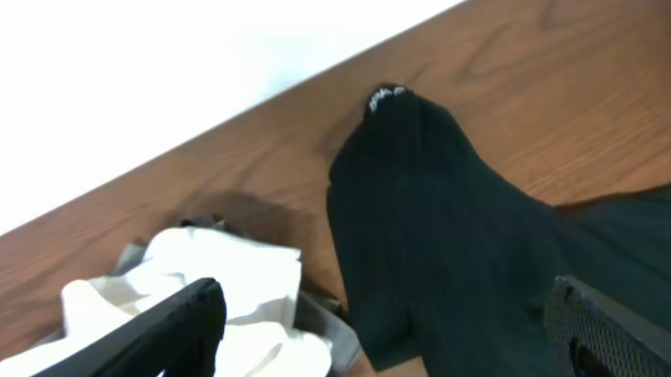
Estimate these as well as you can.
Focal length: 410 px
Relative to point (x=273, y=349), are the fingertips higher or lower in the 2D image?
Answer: The fingertips are higher in the 2D image.
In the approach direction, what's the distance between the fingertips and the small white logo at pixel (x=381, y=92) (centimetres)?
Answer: Close to 41.4 cm.
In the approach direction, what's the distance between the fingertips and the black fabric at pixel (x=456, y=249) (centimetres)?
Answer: Close to 26.6 cm.
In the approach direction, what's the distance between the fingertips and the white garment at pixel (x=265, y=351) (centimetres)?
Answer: Close to 13.6 cm.
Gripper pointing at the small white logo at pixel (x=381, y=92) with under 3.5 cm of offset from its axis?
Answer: no
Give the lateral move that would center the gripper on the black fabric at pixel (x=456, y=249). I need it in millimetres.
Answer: About 73 mm right.
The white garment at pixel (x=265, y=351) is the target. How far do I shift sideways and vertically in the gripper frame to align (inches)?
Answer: To center the white garment at pixel (x=265, y=351) on the tool axis, the gripper moves 3.6 in left and 7.7 in down.
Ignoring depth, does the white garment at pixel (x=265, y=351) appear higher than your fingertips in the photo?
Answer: No.
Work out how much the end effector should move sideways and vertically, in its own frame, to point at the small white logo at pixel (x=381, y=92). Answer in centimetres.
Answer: The gripper should go 0.7 cm left and 8.0 cm down.
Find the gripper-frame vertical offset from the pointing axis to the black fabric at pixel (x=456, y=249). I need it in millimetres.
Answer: The up/down offset of the black fabric at pixel (x=456, y=249) from the tool axis, in the gripper frame, is 203 mm down.
